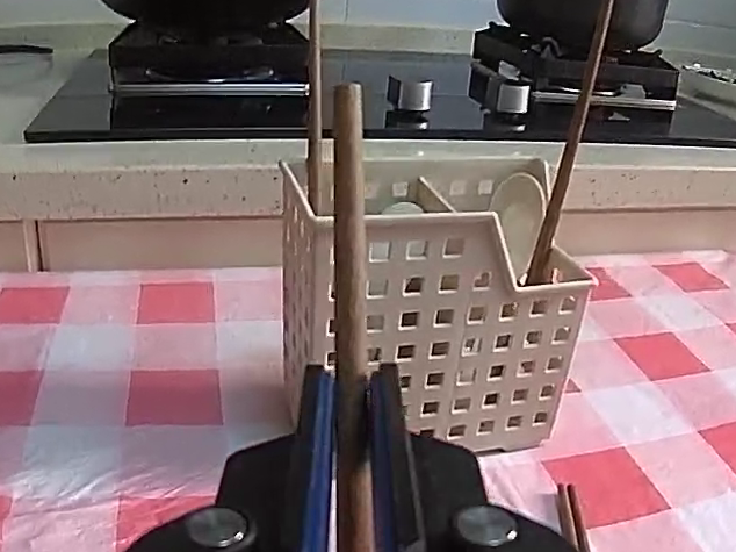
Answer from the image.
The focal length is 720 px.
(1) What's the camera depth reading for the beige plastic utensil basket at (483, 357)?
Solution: 35 cm
